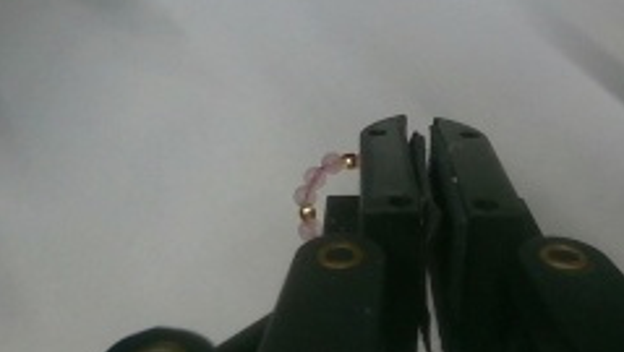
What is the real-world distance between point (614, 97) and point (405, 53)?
0.216 ft

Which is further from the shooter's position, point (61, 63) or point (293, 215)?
point (61, 63)

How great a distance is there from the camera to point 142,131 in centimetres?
18.3

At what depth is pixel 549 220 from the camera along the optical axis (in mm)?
152

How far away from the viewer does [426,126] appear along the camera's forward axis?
0.557 ft

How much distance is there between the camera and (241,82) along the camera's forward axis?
0.186m

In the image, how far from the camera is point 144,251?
0.545 feet

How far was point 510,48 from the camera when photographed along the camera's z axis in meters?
0.177

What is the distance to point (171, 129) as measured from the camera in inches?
7.18

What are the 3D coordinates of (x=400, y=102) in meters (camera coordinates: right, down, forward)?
(0.028, -0.023, 0.174)

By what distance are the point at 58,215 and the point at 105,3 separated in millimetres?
82

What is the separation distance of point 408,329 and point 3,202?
0.147 meters

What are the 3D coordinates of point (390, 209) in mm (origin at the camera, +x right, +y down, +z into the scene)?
(11, 4, 77)

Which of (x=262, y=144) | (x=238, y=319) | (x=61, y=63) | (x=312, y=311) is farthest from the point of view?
(x=61, y=63)

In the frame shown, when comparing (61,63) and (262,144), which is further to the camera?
(61,63)

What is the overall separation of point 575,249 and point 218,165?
12.2cm

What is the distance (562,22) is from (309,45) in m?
0.084

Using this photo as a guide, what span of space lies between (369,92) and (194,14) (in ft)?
0.234

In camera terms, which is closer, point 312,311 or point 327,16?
point 312,311

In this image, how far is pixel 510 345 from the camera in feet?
0.244

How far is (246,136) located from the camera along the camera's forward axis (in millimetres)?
177

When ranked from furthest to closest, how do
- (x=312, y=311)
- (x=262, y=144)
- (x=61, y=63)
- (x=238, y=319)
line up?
(x=61, y=63), (x=262, y=144), (x=238, y=319), (x=312, y=311)

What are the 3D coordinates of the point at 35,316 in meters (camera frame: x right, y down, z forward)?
(-0.074, 0.038, 0.163)
